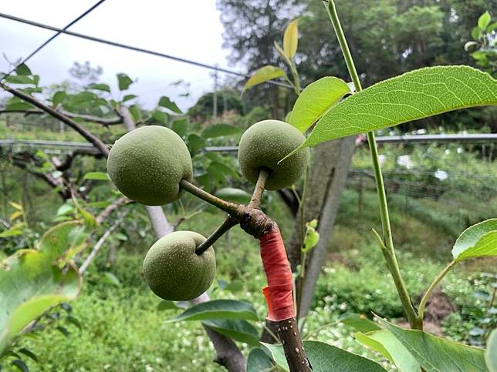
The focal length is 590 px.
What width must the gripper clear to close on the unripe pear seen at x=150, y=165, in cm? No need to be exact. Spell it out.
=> four centimetres
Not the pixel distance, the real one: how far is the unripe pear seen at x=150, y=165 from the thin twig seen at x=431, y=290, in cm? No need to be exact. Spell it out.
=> fifteen centimetres
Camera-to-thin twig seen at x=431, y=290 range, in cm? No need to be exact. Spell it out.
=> twenty-nine centimetres
